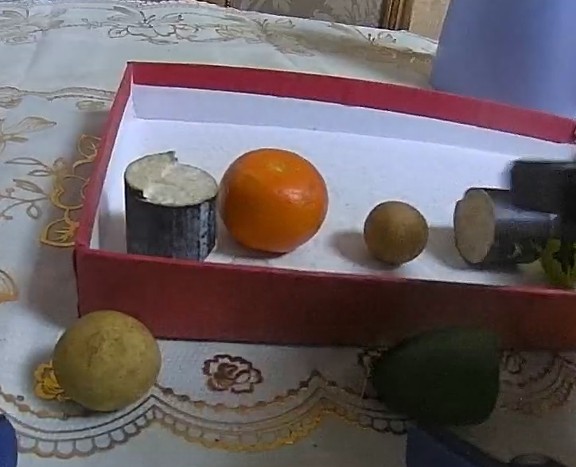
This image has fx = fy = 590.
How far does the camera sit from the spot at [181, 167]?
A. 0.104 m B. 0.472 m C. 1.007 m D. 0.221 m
D
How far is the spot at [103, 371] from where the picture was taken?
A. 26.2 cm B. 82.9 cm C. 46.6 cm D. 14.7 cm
D
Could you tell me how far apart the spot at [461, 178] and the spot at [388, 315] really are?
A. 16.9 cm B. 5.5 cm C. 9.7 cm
A
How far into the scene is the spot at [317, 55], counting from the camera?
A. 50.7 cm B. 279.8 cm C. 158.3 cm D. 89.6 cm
A
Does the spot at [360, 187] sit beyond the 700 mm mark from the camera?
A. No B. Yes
A
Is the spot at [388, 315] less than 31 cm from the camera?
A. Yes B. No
A
